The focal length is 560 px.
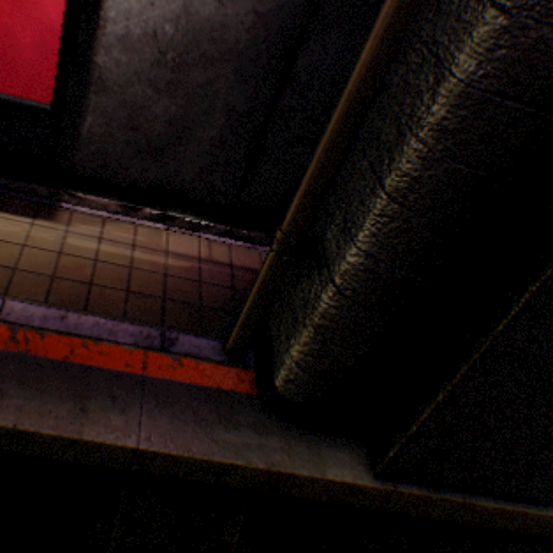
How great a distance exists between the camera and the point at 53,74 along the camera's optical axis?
4202mm

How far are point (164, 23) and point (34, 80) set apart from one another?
1.27m

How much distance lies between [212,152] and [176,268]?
124 centimetres

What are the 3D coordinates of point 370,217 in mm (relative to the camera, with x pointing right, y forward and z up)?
(575, 3741, 397)

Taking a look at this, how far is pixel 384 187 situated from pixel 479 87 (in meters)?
0.81

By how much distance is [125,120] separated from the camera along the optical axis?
5257 millimetres

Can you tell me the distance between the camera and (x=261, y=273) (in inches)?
175

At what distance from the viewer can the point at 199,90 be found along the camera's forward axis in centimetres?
516

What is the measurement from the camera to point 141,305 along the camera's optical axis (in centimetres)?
504

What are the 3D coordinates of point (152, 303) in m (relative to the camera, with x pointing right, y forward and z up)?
(-1.16, 5.11, -0.24)

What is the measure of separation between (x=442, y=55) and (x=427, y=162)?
0.60 m

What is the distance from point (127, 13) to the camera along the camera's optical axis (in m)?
4.57

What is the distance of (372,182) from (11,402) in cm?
294

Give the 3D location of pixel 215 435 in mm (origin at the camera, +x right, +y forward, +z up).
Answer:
(-492, 4413, -1183)

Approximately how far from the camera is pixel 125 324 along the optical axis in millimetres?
4809

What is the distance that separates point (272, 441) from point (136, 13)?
3.74 metres

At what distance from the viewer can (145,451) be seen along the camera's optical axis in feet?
13.6

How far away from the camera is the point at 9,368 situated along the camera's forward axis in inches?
161
